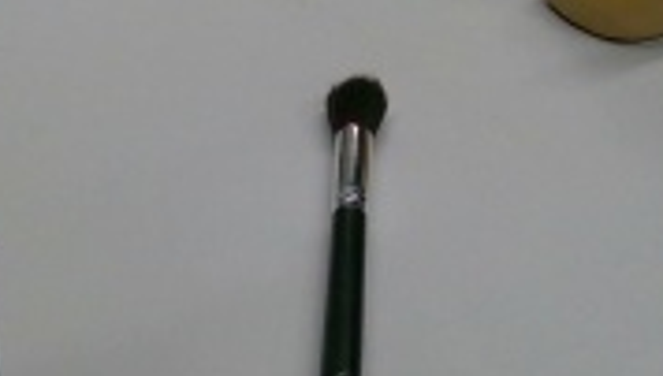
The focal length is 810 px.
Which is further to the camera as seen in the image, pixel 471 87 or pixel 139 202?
pixel 471 87

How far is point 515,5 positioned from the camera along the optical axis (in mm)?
430

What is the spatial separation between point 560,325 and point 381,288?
0.184 feet

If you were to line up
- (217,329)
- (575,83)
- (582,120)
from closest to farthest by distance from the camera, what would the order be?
(217,329) < (582,120) < (575,83)

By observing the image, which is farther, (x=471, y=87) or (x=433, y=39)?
(x=433, y=39)

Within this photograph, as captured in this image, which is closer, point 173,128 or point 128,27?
point 173,128

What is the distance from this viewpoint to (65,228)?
0.861 ft

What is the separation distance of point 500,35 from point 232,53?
133 millimetres

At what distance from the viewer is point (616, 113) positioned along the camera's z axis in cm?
35.9

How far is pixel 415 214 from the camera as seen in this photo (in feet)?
0.955

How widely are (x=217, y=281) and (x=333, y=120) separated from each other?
0.298ft

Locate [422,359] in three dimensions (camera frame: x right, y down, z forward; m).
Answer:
(0.026, 0.051, 0.239)

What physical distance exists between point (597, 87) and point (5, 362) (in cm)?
27.7

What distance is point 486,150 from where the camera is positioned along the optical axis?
1.071 feet

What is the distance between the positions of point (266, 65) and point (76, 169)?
0.350 feet

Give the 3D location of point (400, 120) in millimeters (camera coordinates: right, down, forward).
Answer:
(27, -27, 335)

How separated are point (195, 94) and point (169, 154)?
0.043 metres

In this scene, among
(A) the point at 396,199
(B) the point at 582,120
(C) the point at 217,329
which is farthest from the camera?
(B) the point at 582,120

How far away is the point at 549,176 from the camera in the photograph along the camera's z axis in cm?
31.8

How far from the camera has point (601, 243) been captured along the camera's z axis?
290mm

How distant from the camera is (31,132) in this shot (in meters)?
0.302

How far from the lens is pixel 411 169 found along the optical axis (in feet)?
1.019

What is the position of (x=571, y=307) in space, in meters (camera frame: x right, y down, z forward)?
(0.076, 0.038, 0.264)
